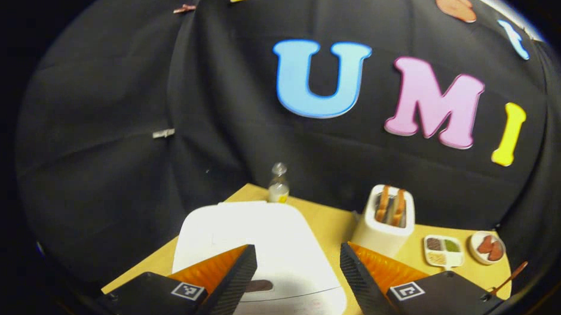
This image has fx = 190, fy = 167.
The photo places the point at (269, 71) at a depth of 595 mm.
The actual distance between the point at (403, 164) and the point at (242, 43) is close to 743 mm.
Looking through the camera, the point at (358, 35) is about 444 mm away.
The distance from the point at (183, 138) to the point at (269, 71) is 499 mm.
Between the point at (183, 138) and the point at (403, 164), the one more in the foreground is the point at (403, 164).
